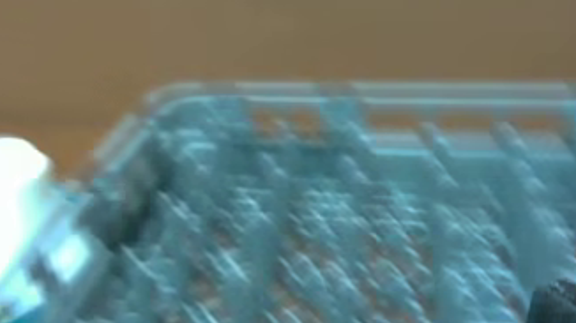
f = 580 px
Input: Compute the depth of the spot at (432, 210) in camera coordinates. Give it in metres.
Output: Roughly 0.459m from the viewpoint.
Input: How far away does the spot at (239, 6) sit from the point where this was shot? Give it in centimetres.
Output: Depth: 60.9cm.
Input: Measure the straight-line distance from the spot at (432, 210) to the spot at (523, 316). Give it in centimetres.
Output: Estimated: 11.4cm.
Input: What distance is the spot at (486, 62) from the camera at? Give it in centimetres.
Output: The camera is 59.2cm from the spot at (486, 62).
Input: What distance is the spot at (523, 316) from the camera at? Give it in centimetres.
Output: Looks like 36.4cm.
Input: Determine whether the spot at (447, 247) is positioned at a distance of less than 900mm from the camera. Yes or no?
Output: Yes.
